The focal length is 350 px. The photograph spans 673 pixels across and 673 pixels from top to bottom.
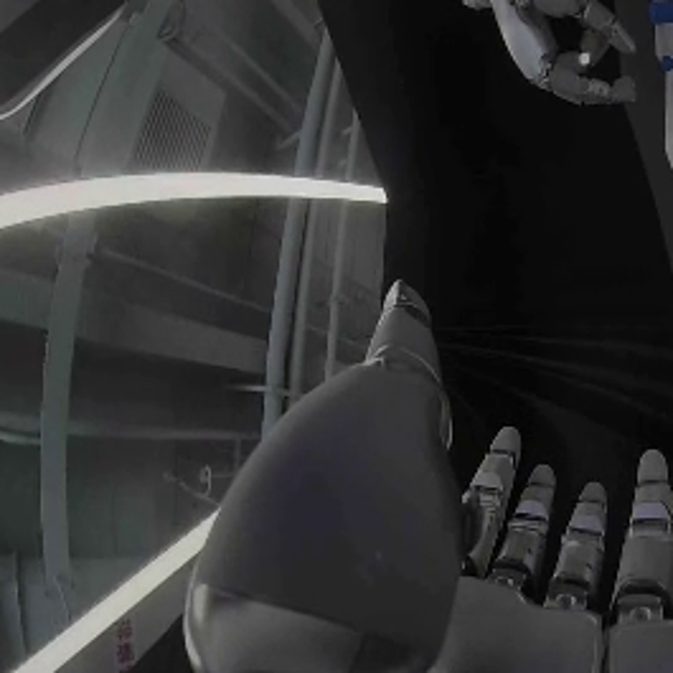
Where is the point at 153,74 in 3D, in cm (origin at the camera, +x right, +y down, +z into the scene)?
(-144.5, -156.1, 223.1)

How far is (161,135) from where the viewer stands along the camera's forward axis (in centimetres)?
236.4

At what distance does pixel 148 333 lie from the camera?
2.16m

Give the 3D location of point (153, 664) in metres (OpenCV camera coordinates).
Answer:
(-0.532, 0.665, 0.707)

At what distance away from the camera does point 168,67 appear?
2.31m

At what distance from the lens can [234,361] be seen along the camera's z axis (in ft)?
8.60

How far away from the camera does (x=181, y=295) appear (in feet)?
7.92

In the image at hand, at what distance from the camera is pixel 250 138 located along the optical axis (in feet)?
9.57

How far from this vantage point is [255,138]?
2948 millimetres

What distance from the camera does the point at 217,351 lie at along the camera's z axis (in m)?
2.51

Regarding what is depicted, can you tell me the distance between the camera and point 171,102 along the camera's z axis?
7.828 feet
